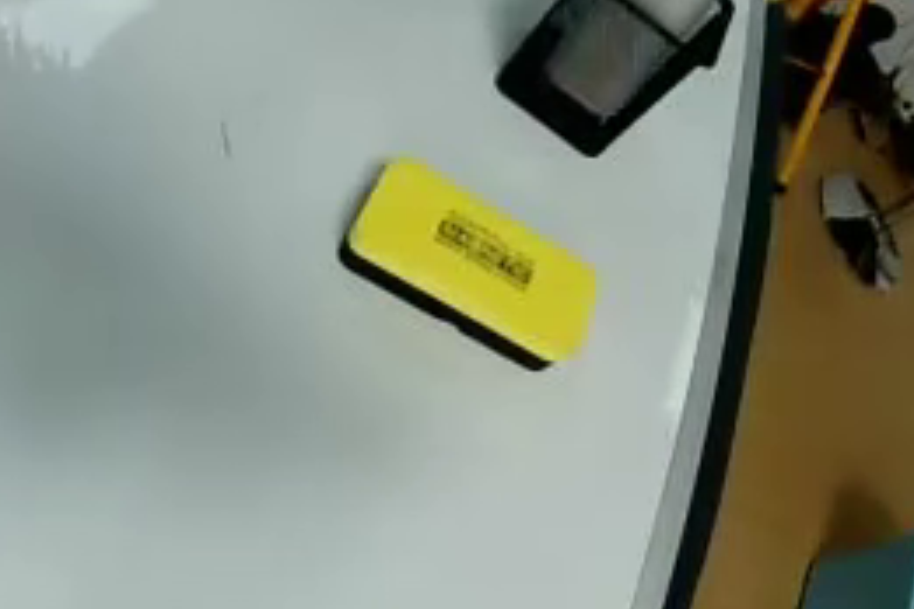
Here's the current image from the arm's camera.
The estimated length of the yellow eraser is 10.8 centimetres.
The yellow eraser is at a depth of 30.2 centimetres.
